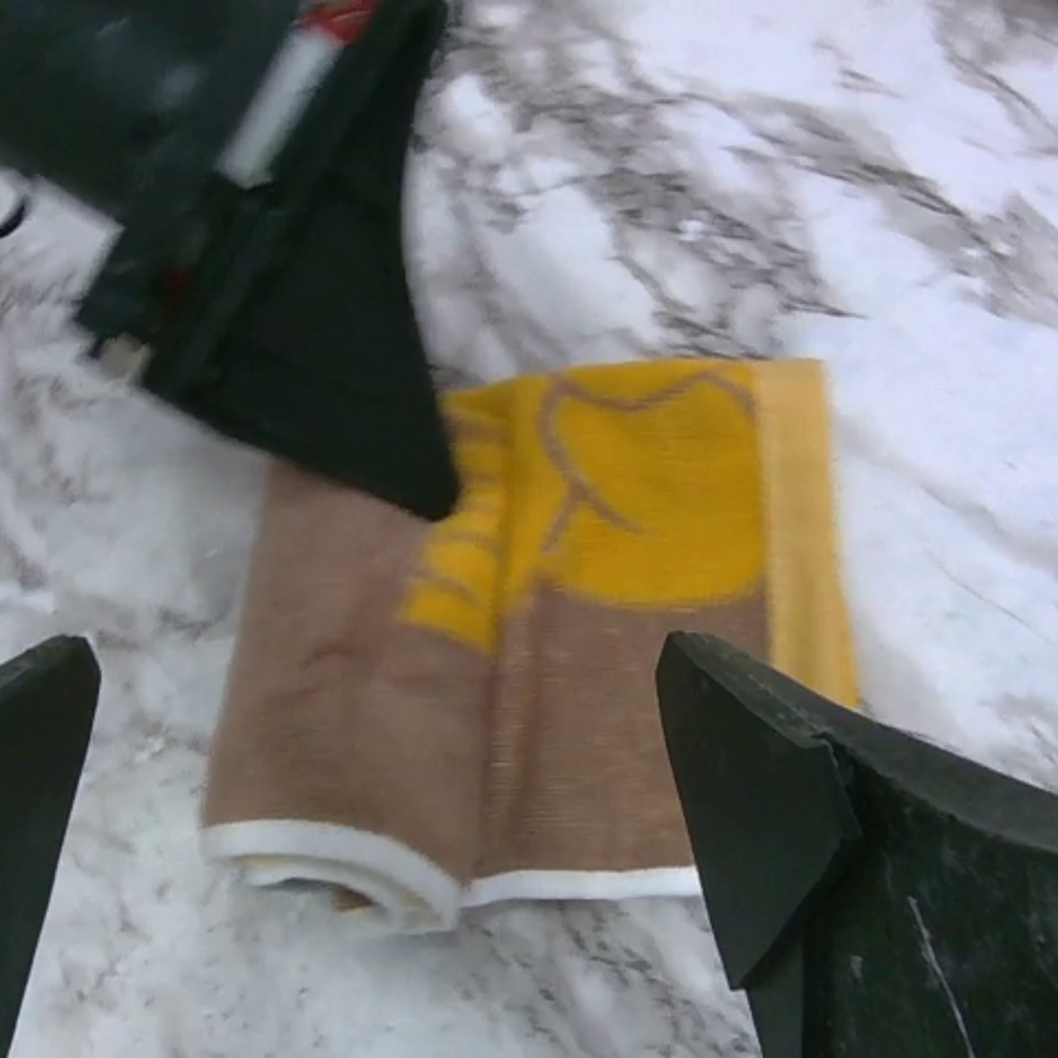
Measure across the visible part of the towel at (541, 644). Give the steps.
True size ≈ 14.0 cm
Endpoints: (230, 677), (844, 614)
Size in pixels = √((844 − 230)² + (677 − 614)²) = 617 px
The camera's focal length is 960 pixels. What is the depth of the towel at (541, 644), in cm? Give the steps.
Distance = focal length × true size / size in pixels = 960 × 14.0 / 617 = 21.8 cm
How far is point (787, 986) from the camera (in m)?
0.102
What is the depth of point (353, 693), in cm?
20.7
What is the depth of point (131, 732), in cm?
25.3
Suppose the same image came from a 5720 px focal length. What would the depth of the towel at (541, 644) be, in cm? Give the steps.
Distance = focal length × true size / size in pixels = 5720 × 14.0 / 617 = 129.8 cm
